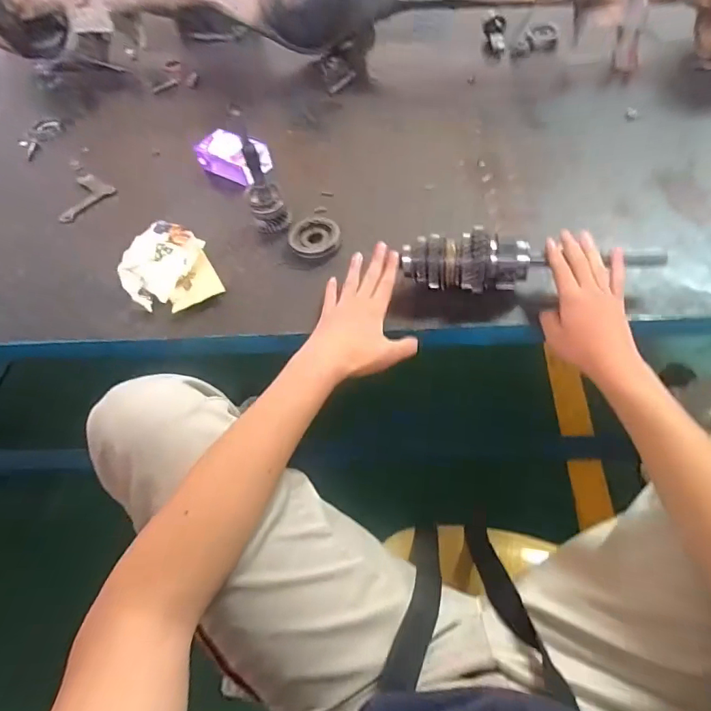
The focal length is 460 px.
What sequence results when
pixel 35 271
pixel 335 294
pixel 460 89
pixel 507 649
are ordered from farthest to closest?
pixel 460 89 > pixel 35 271 > pixel 335 294 > pixel 507 649

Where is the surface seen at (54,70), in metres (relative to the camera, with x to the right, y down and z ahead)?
(-0.672, -0.643, 1.047)

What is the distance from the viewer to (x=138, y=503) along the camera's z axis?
1.429ft

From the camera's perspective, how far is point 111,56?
1.010 metres

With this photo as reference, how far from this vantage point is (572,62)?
31.62 inches

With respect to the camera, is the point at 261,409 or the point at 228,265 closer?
the point at 261,409

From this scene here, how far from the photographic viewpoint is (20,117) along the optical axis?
90.8cm

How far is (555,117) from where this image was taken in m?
0.751

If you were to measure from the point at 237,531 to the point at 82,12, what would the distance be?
1.097 m

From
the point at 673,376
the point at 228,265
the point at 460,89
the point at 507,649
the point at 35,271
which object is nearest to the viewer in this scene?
the point at 507,649

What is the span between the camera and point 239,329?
582 millimetres

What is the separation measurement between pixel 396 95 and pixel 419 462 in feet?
2.254

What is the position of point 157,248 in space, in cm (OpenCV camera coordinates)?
(-26.0, -14.3, 62.0)

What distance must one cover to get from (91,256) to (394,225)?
0.500 m

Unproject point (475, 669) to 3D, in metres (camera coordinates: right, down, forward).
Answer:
(0.105, 0.270, 0.408)

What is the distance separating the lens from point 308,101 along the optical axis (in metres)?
0.832

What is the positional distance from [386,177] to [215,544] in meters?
0.673

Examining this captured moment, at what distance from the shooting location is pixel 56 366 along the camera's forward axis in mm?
1242

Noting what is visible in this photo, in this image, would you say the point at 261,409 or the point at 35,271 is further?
the point at 35,271

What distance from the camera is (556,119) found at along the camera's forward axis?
74.4cm

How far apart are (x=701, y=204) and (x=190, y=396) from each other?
2.324ft

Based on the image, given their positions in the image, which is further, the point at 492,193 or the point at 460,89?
the point at 460,89

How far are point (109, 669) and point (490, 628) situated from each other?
327 mm
